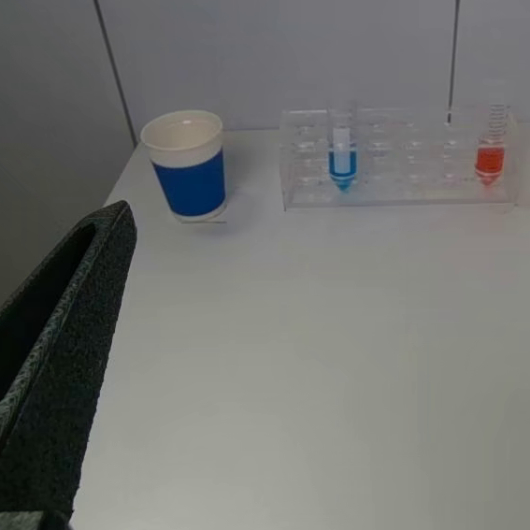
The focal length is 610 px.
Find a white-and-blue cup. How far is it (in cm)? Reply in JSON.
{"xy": [183, 134], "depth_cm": 60.7}
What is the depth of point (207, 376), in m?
0.458
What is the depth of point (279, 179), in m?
0.678
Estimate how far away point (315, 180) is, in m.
0.631
